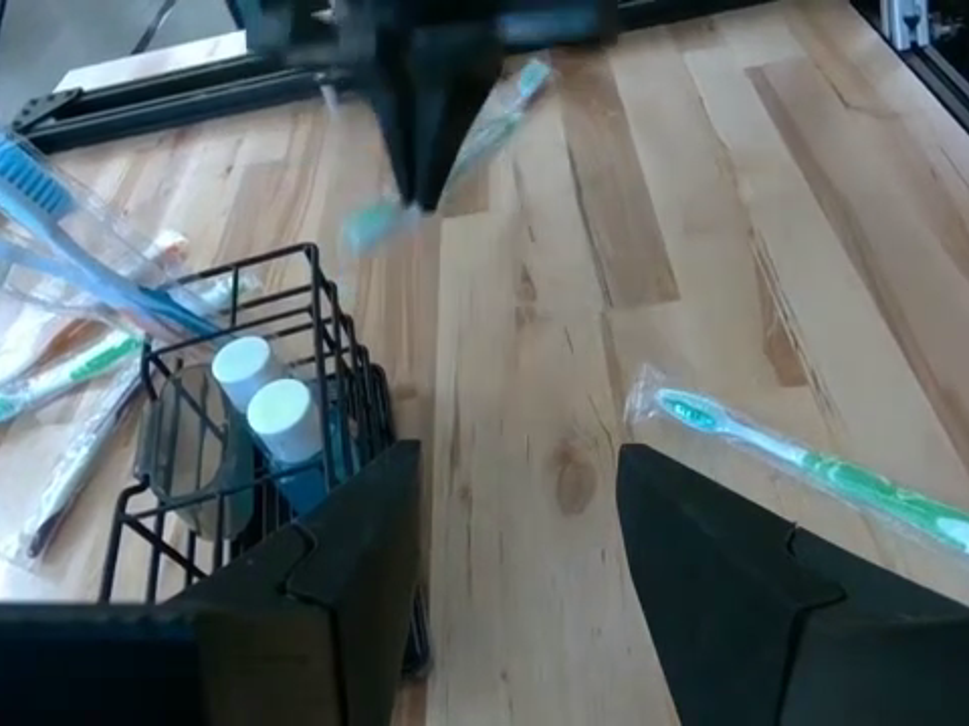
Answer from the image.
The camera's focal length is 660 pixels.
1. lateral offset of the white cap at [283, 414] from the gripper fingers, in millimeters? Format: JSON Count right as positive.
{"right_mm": -69}
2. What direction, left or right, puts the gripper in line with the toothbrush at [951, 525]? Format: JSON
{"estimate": "right"}
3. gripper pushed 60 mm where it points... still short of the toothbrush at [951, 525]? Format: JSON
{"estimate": true}
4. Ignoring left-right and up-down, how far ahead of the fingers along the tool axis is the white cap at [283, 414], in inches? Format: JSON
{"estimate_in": 4.0}
